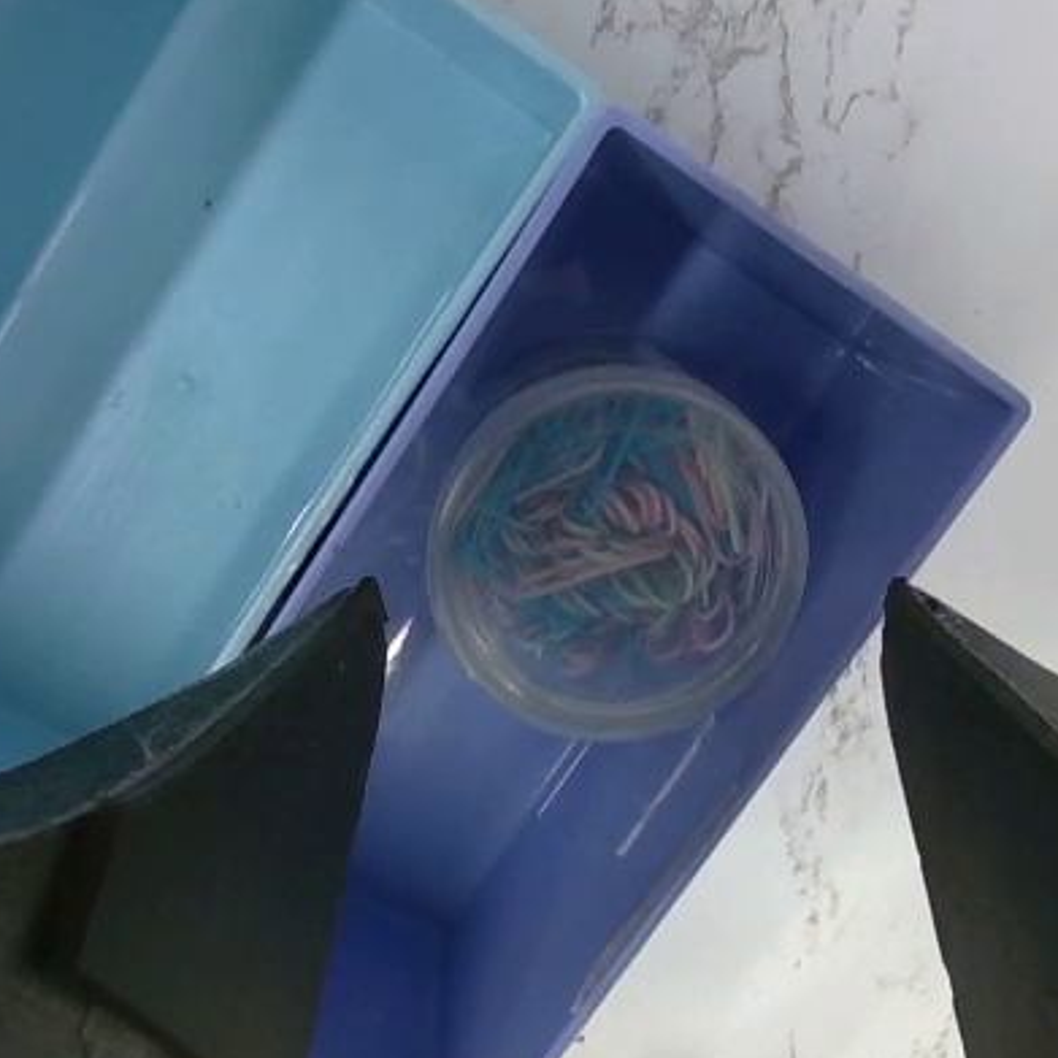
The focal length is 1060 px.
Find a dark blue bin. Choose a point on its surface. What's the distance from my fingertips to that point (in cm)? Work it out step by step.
Where the fingertips would meet: at (631, 616), depth ≈ 14.9 cm
Dark blue bin: at (520, 851), depth ≈ 22.3 cm
Forward = object depth - fingertip depth = 22.3 - 14.9 = 7.4 cm
Right of the fingertips ≈ -2.4 cm
Down from the fingertips ≈ 6.0 cm
Distance = √(forward² + right² + down²) = √(7.4² + (-2.4)² + 6.0²) = 9.8 cm
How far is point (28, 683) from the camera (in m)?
0.214
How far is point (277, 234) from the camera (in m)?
0.199
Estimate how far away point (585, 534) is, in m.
0.178
